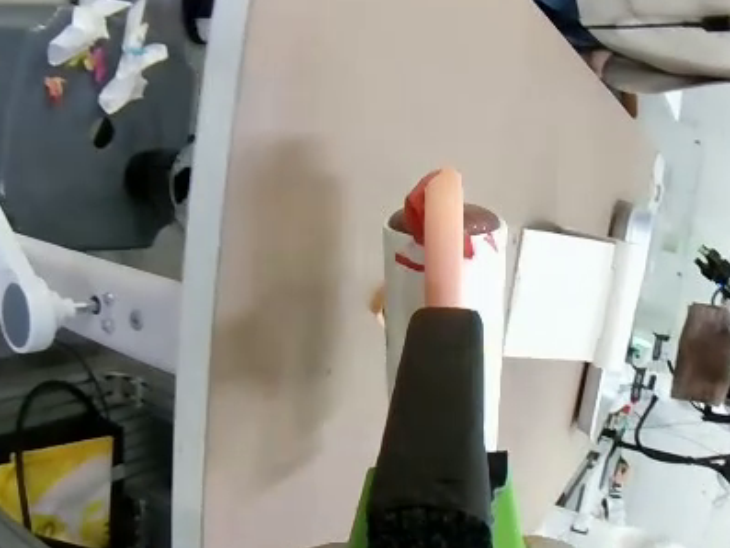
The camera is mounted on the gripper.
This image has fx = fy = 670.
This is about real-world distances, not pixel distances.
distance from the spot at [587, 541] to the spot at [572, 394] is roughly 46 centimetres
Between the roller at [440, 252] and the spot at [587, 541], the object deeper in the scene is the spot at [587, 541].
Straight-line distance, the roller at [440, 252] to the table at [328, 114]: 10 centimetres.
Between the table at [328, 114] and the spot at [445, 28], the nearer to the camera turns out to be the table at [328, 114].
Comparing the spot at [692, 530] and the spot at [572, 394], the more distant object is the spot at [692, 530].
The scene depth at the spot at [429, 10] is 31 centimetres.
